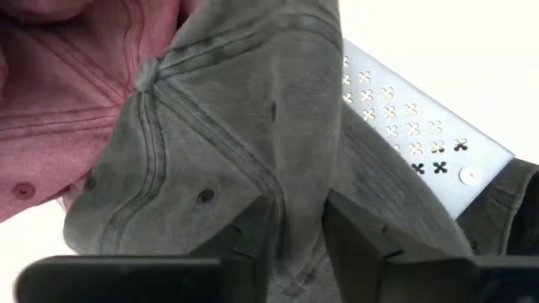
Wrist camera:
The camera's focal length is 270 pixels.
Input: Determine whether the gripper is lined up with the dark grey hat at pixel (x=228, y=126) to a tolerance of 2 cm. Format: JSON
Output: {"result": false}
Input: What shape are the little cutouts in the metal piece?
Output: Small crosses, like four-petal flowers.
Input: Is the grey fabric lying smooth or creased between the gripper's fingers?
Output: Creased.
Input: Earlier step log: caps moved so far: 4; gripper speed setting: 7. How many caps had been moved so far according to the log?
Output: The log says 4 caps had been moved so far.
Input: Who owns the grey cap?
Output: Can't tell from the photo.
Input: How far are the tips of the gripper jaws from the perforated metal rack at pixel (x=404, y=110), in cm? Roughly is fine. Format: JSON
Output: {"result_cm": 9}
Input: Suppose you drive the end effector forward by 4.3 cm. Would you still come up short of the dark grey hat at pixel (x=228, y=126)? Format: JSON
Output: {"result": false}
